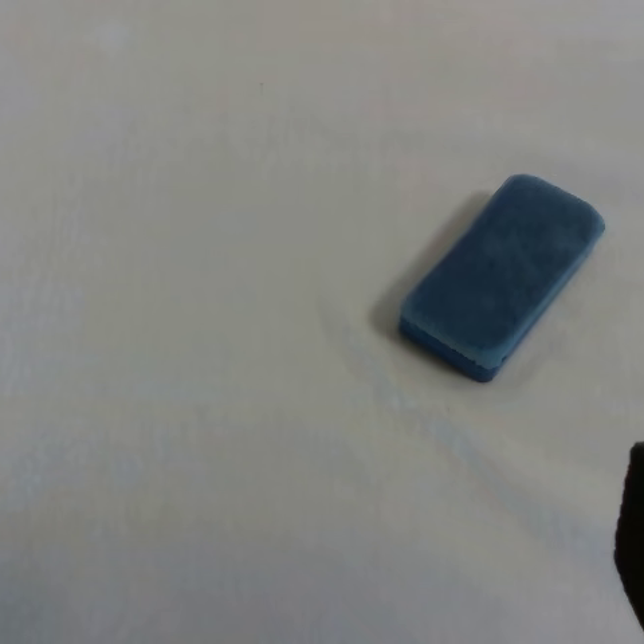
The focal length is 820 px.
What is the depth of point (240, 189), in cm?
44.2
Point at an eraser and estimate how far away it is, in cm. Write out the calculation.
Pixel: (502, 287)
Edge pixels: (458, 240), (547, 309)
Span in the image = sqrt((547 - 458)^2 + (309 - 240)^2) = 113 px
Physical span: about 5.4 cm
Depth = focal length * physical span / span in the image = 820 * 5.4 / 113 = 39.2 cm
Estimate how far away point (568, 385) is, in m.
0.393
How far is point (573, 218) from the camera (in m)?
0.409
